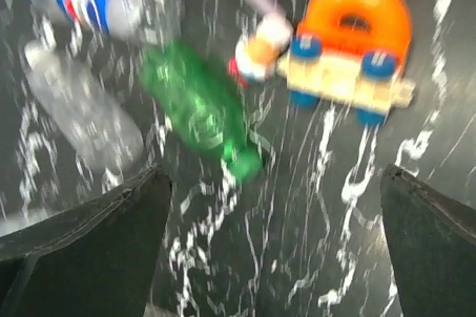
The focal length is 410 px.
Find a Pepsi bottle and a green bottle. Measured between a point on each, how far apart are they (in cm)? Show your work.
Pepsi bottle: at (128, 8), depth ≈ 42.7 cm
Green bottle: at (199, 98), depth ≈ 37.9 cm
Offset in the image plane ≈ 12.6 cm
Depth offset = 42.7 − 37.9 = 4.8 cm
Total distance = √(offset in the image plane² + depth offset²) = √(12.6² + 4.8²) = 13.5 cm
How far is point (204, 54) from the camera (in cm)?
44.4
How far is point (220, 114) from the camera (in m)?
0.377
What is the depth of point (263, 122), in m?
0.415
